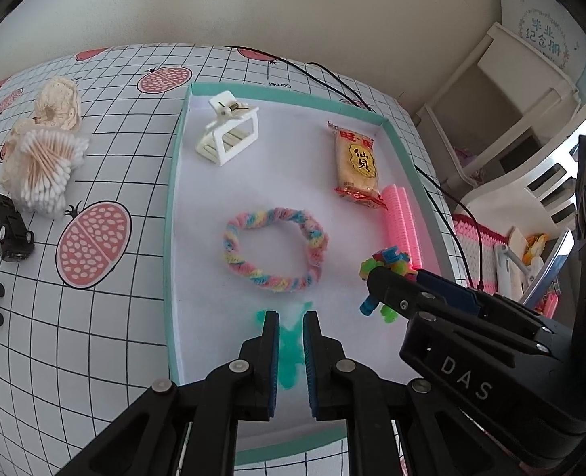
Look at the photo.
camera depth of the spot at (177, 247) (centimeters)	15.3
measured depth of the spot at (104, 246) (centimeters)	13.8
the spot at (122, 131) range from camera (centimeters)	17.8
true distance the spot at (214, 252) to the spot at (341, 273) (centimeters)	9.5
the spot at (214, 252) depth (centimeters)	16.1
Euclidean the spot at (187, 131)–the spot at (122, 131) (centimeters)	6.8
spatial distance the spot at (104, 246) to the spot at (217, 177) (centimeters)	10.1
